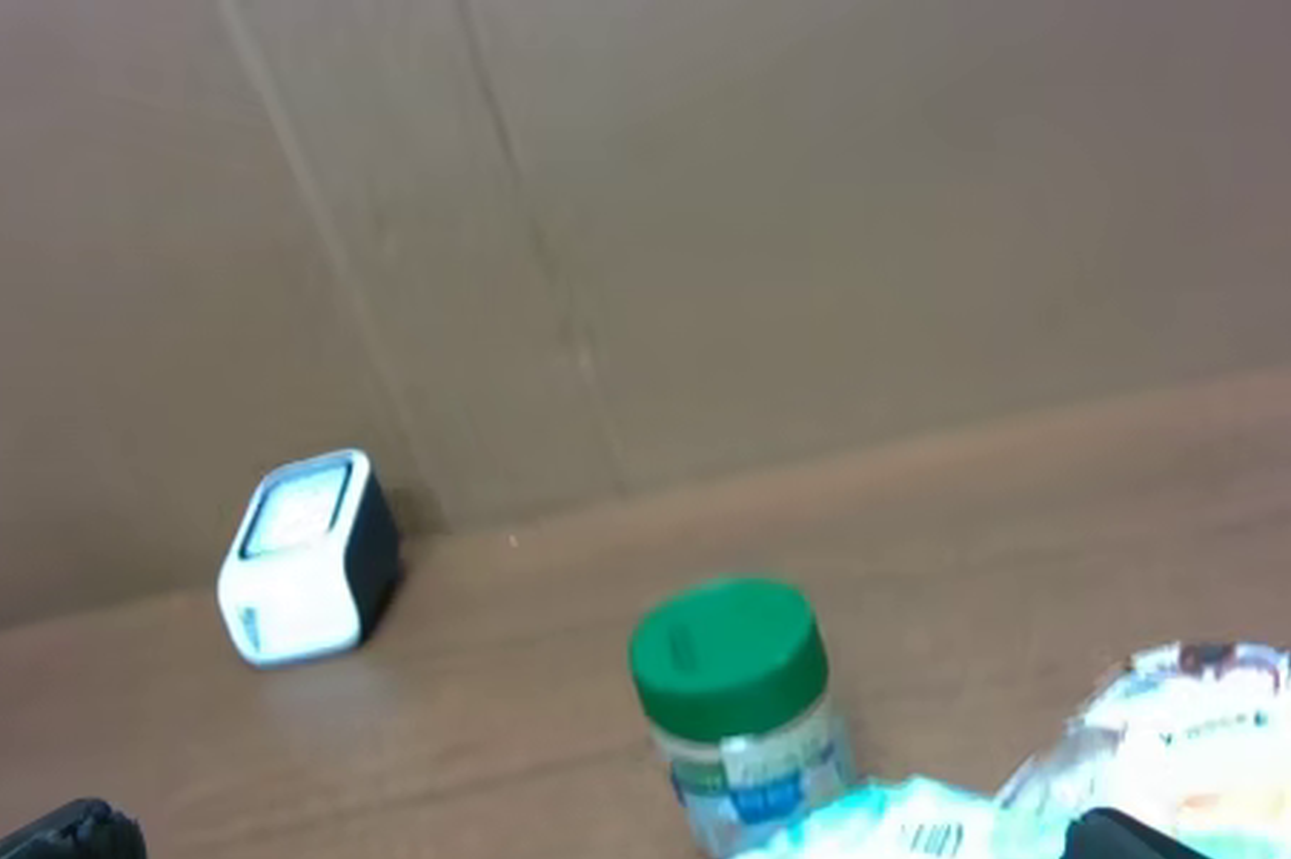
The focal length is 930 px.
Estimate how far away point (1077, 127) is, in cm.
49.0
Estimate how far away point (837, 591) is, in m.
0.459
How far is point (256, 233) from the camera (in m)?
0.620
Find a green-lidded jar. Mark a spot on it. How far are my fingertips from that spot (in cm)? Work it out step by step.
Where the fingertips would meet: at (617, 852), depth ≈ 9.5 cm
Green-lidded jar: at (725, 654), depth ≈ 29.9 cm
Ahead = object depth − fingertip depth = 29.9 − 9.5 = 20.4 cm
Right of the fingertips ≈ 3.4 cm
Down from the fingertips ≈ 1.1 cm
Total distance = √(ahead² + right² + down²) = √(20.4² + 3.4² + 1.1²) = 20.7 cm
